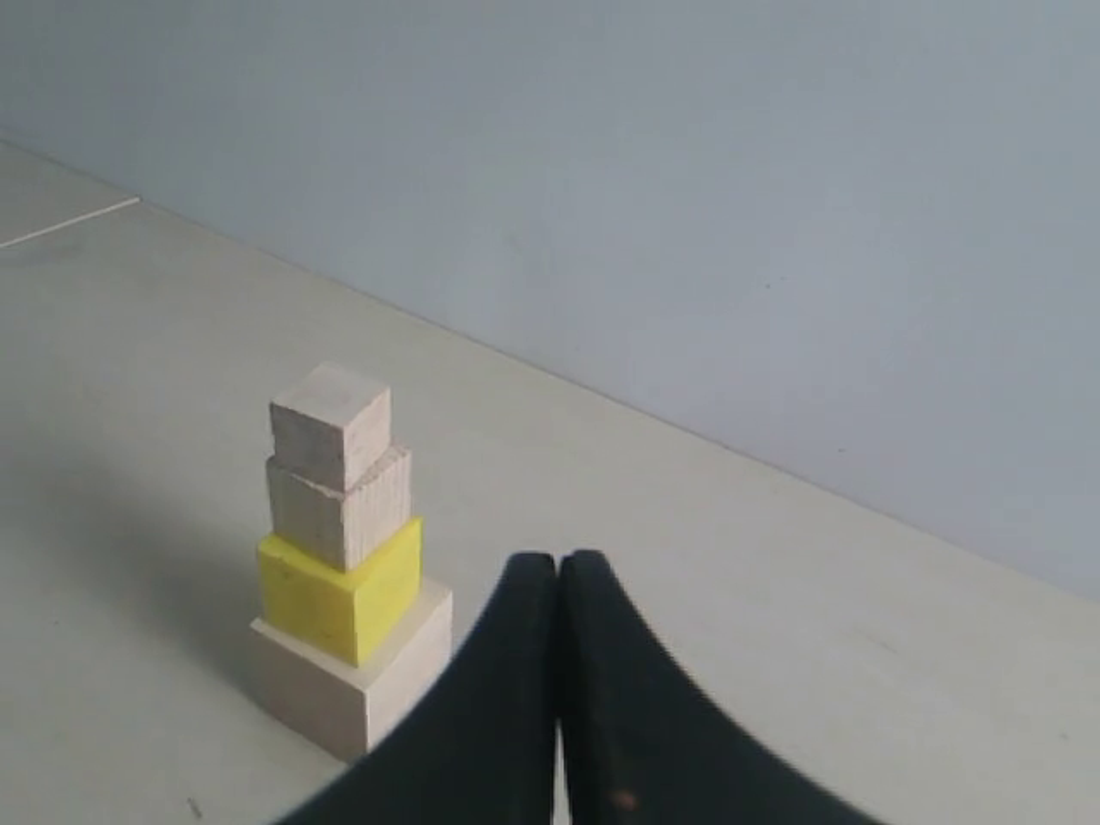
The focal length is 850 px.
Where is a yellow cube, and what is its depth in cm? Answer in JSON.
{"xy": [337, 611], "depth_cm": 42.6}
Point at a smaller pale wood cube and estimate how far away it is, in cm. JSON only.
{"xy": [330, 421], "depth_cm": 37.4}
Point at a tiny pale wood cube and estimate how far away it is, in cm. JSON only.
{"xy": [327, 523], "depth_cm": 40.4}
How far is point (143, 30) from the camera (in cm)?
92.4
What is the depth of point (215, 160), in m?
0.961
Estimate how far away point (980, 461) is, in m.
0.645
